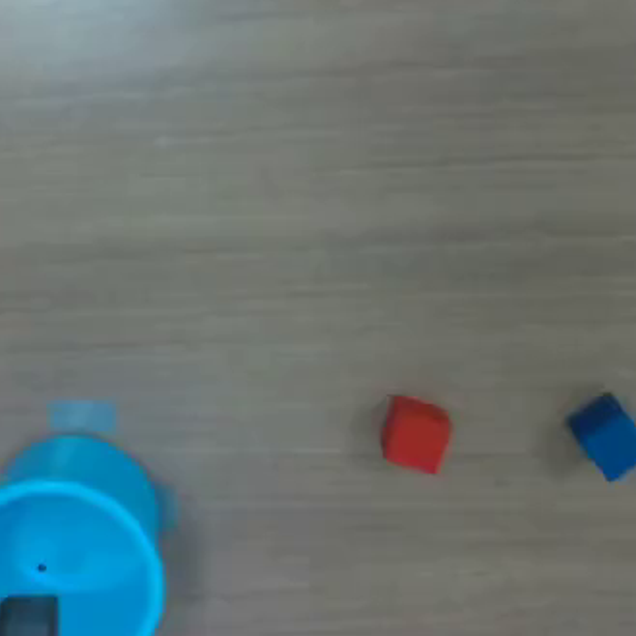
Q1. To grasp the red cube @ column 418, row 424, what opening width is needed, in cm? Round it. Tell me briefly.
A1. Edge to edge, the red cube @ column 418, row 424 spans 3cm.

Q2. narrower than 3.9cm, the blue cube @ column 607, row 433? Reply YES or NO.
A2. YES

